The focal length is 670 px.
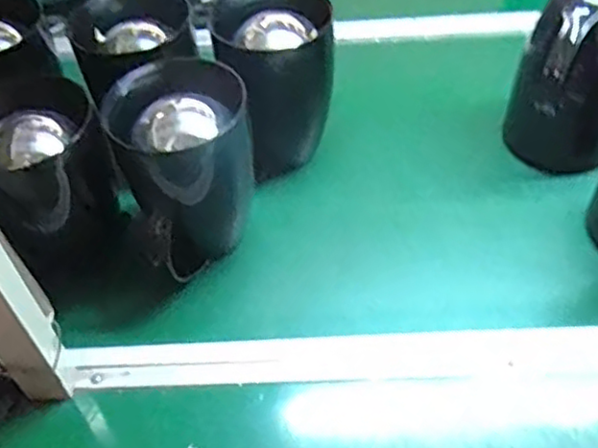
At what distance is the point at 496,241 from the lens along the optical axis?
0.747 meters

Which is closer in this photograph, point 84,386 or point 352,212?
point 84,386

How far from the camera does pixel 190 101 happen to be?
645mm

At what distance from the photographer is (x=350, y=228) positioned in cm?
76.2

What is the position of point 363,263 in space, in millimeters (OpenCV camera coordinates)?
(71, 43, 740)

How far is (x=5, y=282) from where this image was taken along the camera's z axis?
521 millimetres

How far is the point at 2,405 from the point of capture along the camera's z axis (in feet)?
1.978

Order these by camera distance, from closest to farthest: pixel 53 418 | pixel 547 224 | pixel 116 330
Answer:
pixel 53 418, pixel 116 330, pixel 547 224

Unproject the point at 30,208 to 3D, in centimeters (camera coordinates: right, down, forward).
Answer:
(-26.3, -1.5, 66.0)

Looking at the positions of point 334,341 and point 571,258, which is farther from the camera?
point 571,258

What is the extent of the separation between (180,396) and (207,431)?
4.3 centimetres

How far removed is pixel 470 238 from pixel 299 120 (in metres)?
0.232

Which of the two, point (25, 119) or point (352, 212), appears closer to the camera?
point (25, 119)

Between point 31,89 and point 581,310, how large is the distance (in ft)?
1.922

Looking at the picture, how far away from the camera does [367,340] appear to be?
63.8 cm

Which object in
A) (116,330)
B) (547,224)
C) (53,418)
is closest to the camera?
(53,418)

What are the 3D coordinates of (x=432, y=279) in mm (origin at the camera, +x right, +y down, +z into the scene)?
(145, 61, 733)

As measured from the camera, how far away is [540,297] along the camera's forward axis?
2.276ft

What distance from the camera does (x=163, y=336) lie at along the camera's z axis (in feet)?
2.239

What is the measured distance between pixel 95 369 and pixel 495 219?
1.501 ft

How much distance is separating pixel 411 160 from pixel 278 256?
0.708 ft

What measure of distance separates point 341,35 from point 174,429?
0.594m

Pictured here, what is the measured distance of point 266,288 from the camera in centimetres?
71.2
